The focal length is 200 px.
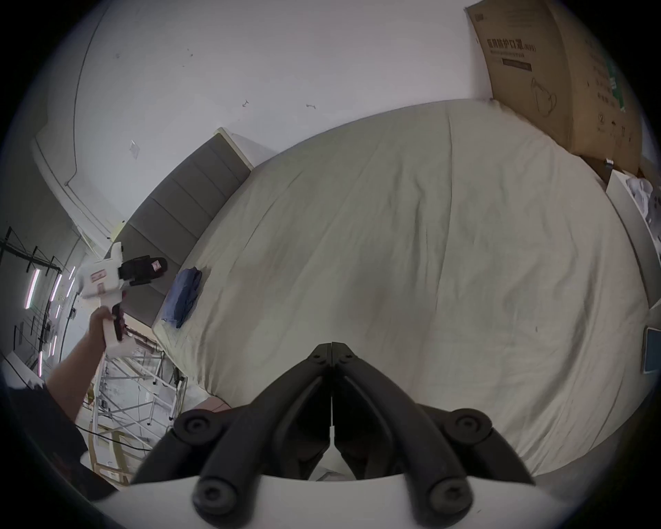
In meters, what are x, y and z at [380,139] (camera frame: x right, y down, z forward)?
(0.165, -0.409, 0.542)

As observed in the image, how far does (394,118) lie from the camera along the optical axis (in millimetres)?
638

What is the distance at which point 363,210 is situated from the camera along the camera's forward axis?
0.368m

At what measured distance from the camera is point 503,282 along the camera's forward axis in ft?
0.596

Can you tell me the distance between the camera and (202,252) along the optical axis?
27.44 inches

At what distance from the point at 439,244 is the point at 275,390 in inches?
10.69

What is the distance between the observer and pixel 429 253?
0.253m

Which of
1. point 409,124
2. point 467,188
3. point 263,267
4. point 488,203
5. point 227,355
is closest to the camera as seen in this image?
point 488,203

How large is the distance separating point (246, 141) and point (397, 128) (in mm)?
974

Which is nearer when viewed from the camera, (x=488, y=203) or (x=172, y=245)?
(x=488, y=203)

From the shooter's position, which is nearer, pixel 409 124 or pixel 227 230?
pixel 409 124

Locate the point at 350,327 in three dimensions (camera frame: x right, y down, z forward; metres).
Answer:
(0.026, 0.083, 0.249)

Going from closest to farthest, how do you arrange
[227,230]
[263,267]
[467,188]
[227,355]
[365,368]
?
[365,368] → [467,188] → [227,355] → [263,267] → [227,230]

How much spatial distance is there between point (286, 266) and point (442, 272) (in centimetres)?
27.4

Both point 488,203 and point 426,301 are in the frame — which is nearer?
point 426,301

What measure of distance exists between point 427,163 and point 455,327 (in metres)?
0.358

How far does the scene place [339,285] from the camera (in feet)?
0.963

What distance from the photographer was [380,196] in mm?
370

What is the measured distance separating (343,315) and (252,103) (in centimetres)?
122.9

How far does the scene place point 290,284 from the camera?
34.5 cm

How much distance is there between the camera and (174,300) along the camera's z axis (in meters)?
0.483

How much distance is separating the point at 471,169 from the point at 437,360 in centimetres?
36.6

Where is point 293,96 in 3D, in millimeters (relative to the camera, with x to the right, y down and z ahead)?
(-193, -886, 771)
